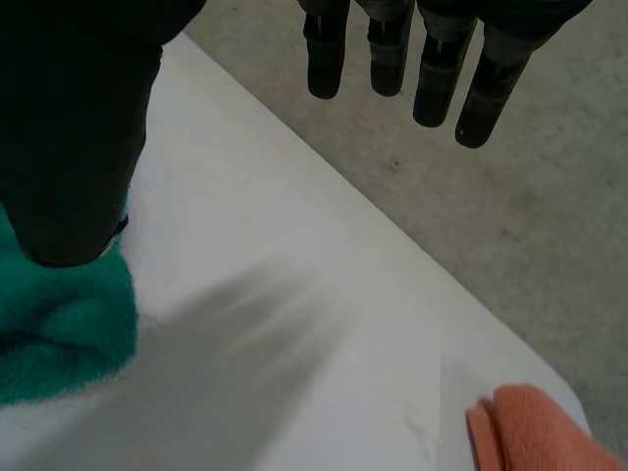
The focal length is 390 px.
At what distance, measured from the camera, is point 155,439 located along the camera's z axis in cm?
17.3

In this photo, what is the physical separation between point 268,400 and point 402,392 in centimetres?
13.1

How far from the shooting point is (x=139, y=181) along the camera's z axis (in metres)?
0.31

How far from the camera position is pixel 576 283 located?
1.841 ft

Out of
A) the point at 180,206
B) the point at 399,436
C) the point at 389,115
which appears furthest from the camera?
the point at 389,115

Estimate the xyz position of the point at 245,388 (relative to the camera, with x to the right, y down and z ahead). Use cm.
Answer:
(-3.7, 9.0, 22.3)

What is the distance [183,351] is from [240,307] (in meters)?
0.06

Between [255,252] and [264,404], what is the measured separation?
14.0 cm

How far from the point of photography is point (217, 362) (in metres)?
0.22

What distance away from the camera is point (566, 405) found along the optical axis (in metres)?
0.51

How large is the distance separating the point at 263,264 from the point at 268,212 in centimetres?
9.0

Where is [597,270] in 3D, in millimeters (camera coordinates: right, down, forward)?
(409, 54, 547)

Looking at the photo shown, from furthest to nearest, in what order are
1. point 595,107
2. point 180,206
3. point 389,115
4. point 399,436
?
point 389,115
point 595,107
point 180,206
point 399,436

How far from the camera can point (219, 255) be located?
30.0cm

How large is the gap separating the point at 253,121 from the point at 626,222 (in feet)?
1.81

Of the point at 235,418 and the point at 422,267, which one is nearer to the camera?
the point at 235,418

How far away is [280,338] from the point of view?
271mm

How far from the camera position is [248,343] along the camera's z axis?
0.819ft

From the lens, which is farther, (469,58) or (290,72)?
(290,72)

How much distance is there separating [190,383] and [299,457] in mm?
72

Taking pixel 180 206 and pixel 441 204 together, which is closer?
pixel 180 206

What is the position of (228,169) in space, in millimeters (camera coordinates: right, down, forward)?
(-90, -69, 424)

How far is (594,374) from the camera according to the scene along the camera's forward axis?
22.59 inches
